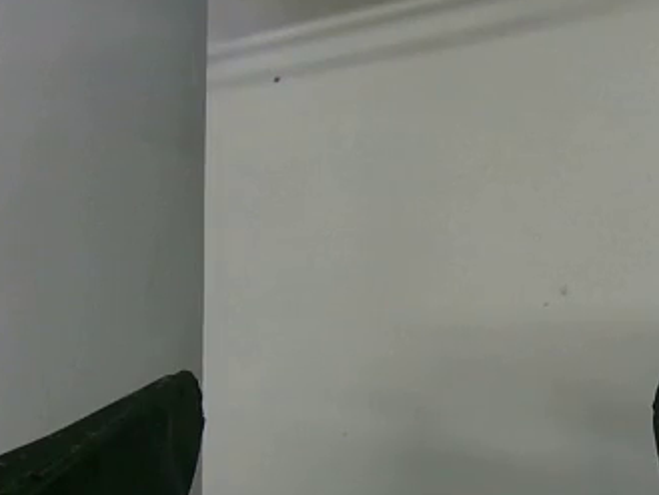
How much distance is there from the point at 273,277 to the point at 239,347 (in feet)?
0.114

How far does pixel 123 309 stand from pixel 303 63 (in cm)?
17.6

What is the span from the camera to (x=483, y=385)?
0.250 m

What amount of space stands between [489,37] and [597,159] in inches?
2.23

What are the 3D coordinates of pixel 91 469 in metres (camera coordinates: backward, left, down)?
(-0.111, 0.032, 0.030)

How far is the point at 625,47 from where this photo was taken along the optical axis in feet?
0.727

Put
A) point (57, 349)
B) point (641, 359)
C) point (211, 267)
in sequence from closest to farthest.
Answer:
point (641, 359) < point (211, 267) < point (57, 349)

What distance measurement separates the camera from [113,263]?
0.412m

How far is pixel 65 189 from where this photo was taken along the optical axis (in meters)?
0.398

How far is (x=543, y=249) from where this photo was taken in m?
0.237

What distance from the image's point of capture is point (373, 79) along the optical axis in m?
0.285

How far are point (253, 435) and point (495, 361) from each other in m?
0.119

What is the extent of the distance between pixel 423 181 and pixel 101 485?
0.177 m

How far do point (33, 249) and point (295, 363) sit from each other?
153 mm

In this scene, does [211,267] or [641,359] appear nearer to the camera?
[641,359]

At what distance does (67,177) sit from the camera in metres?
0.398

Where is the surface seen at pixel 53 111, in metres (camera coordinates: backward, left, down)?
(-0.394, 0.126, -0.063)

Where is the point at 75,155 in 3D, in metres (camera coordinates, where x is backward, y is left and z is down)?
(-0.401, 0.119, -0.043)

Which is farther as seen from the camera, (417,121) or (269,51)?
(269,51)

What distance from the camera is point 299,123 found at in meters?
0.309

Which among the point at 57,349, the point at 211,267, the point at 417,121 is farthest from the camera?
the point at 57,349

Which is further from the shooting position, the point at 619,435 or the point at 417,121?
the point at 417,121

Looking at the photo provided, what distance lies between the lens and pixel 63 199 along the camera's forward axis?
39.8cm
